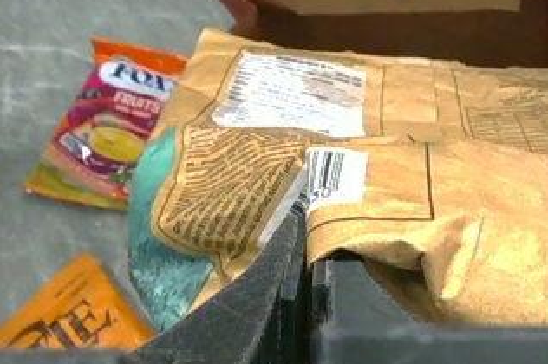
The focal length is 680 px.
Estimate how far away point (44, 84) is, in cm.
68.6
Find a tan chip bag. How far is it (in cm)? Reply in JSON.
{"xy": [510, 196], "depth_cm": 13.8}
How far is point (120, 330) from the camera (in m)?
0.549
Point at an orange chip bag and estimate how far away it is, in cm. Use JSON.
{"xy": [94, 149], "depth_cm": 63.0}
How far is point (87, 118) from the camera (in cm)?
64.3
